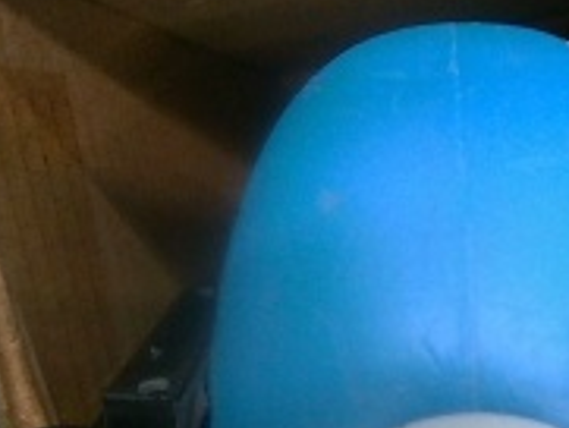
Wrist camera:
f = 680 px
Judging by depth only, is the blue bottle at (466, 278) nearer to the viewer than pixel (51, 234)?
Yes.
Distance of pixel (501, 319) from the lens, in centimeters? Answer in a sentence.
The estimated depth of pixel (501, 319) from the camera is 6.2 cm.
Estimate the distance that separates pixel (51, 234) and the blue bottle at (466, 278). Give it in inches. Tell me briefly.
Straight-line distance, pixel (51, 234) to the blue bottle at (466, 278): 2.1 in.
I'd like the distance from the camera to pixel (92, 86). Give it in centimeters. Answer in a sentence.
Looking through the camera, pixel (92, 86) is about 10.5 cm away.
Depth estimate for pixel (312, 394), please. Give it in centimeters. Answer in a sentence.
The z-distance from the camera to pixel (312, 394) is 6.5 cm.
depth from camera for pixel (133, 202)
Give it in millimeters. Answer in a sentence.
The distance from the camera to pixel (133, 202) is 111 mm.
